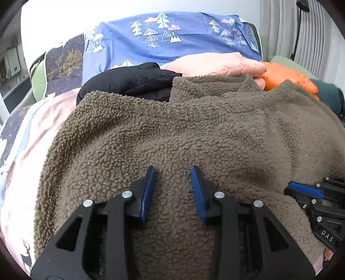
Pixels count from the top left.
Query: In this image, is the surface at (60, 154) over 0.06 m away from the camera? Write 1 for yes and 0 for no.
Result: 1
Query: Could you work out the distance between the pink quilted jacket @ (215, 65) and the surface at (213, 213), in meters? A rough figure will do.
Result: Approximately 0.33 m
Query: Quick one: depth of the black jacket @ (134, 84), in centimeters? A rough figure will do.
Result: Approximately 24 cm
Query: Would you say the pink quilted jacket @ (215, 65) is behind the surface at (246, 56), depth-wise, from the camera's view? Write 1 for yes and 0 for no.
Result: 0
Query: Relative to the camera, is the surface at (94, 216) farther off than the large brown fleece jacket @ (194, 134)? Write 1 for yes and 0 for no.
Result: 0
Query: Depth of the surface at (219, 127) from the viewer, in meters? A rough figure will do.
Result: Approximately 0.17 m
